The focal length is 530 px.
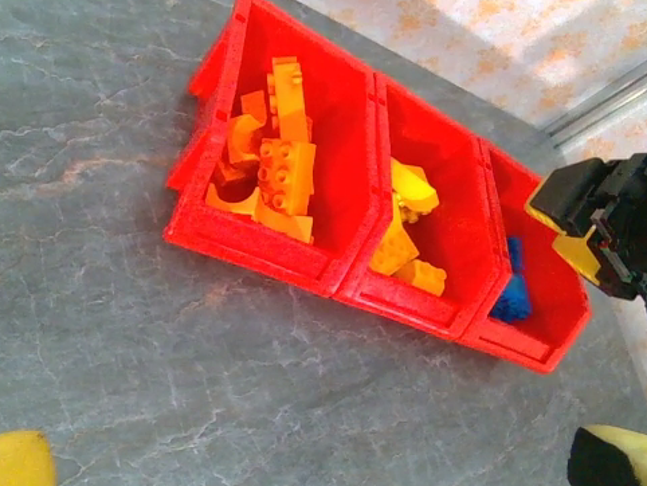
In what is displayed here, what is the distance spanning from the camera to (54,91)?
12.93 inches

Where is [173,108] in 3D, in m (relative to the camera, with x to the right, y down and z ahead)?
(-0.109, -0.098, 0.382)

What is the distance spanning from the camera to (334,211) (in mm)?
372

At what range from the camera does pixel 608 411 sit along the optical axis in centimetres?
56.4

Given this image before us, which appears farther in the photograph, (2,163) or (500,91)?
(500,91)

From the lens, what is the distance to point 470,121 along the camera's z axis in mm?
674

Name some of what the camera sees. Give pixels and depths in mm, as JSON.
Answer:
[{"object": "tray", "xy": [267, 257], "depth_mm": 329}]

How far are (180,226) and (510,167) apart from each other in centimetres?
32.7

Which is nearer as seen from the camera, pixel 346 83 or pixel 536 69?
pixel 346 83

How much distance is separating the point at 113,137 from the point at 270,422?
0.208 metres

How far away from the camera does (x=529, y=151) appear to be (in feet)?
2.455

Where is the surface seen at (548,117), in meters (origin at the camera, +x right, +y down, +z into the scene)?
(0.341, -0.190, 0.819)

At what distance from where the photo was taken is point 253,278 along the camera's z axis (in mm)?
358

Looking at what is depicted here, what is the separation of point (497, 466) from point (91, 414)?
0.319 m

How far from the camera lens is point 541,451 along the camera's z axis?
0.467 m

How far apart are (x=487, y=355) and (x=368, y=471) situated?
0.186m

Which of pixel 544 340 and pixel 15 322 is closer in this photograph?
pixel 15 322

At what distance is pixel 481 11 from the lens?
2.083 feet
